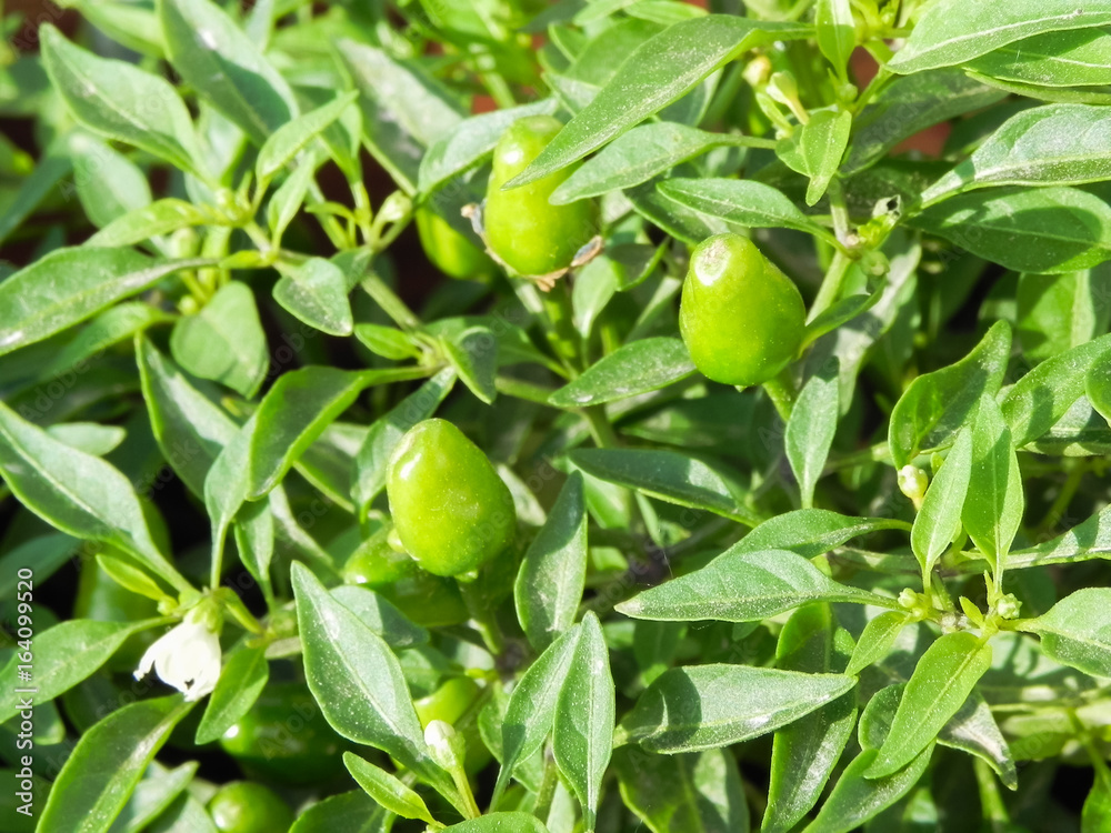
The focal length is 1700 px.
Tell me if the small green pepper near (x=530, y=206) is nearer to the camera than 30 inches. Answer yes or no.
yes

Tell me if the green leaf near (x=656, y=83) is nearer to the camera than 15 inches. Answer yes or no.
yes

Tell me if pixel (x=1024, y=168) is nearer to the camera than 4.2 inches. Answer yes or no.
no

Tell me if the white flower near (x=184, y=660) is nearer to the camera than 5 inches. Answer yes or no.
no

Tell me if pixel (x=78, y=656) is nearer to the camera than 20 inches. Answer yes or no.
yes

